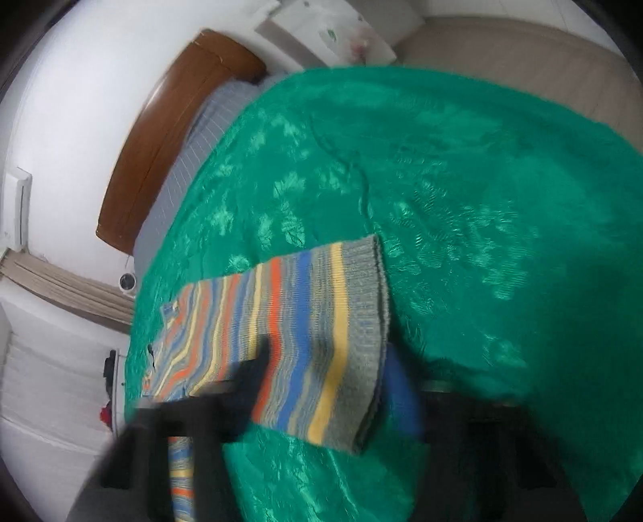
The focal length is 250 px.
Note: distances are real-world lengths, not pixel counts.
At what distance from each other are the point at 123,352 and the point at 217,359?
2.486 metres

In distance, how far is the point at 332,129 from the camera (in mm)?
179

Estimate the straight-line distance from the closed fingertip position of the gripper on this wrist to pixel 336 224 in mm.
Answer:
66

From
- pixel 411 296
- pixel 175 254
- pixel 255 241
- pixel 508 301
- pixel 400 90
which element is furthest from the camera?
pixel 175 254

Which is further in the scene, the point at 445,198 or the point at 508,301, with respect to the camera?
the point at 445,198

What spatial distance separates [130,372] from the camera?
60.9 cm

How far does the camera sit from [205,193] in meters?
0.428

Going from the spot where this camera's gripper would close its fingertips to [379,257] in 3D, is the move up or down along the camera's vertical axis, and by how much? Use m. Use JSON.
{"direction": "up", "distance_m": 0.044}

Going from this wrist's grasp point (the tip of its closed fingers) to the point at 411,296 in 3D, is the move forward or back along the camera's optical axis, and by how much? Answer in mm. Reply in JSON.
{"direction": "back", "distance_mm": 33}

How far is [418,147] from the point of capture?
0.117m

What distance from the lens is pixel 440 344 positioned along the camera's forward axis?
0.267 ft

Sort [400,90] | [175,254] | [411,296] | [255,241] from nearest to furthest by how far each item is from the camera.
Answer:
[411,296]
[400,90]
[255,241]
[175,254]

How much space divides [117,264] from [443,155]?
2537 mm

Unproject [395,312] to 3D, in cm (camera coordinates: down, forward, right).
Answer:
(1.6, 10.0, 3.0)

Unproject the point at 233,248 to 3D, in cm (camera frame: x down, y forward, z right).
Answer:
(-2.5, 23.3, -8.8)

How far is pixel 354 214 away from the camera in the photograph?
0.134 metres

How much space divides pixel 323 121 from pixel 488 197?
168 millimetres

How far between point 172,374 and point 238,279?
18.7 centimetres

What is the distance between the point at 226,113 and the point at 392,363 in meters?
1.124

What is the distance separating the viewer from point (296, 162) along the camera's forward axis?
0.653ft

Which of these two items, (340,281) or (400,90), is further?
(400,90)

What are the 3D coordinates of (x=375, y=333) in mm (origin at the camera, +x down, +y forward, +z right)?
(25, 100, 22)

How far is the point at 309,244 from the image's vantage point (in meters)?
0.155

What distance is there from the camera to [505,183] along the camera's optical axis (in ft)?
0.262

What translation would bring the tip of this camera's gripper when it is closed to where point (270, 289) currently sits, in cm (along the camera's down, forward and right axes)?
(-2.6, 3.5, -3.7)

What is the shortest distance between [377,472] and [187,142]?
4.935 ft

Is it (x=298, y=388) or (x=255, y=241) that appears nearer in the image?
(x=298, y=388)
